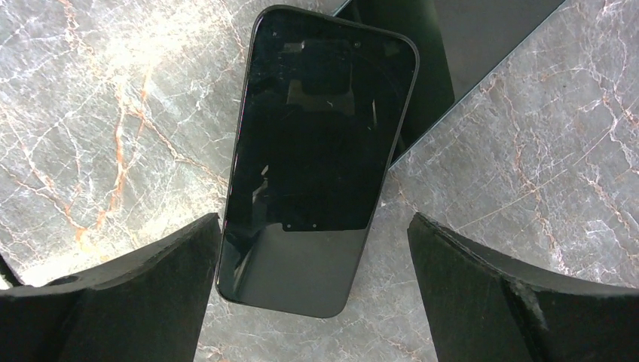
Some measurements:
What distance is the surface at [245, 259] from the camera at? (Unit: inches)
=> 6.6 in.
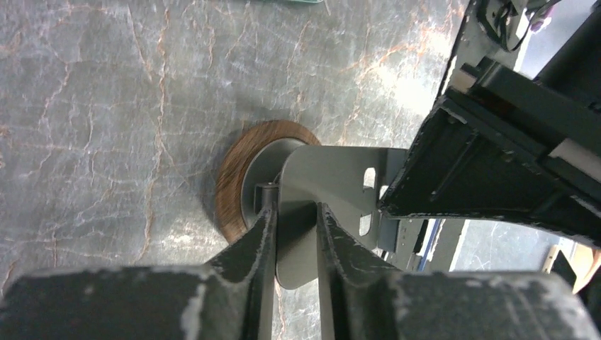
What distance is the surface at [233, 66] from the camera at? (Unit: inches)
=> 7.3 in.
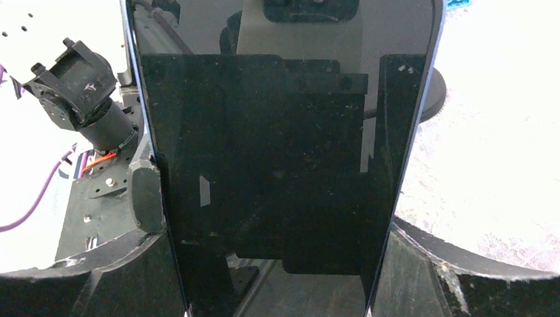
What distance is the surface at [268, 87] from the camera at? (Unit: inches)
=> 3.3 in.
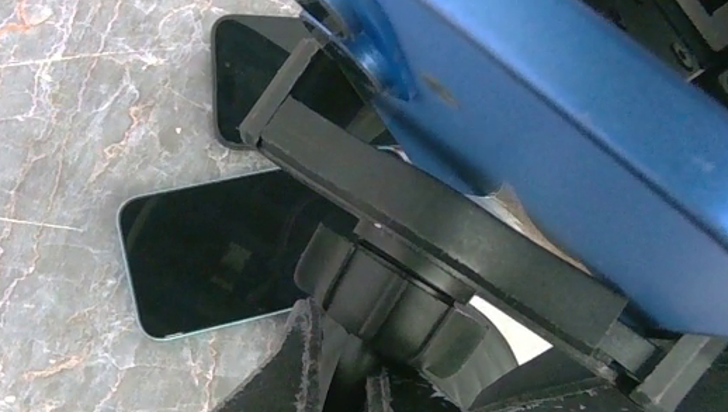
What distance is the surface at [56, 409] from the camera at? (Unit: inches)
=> 10.5 in.
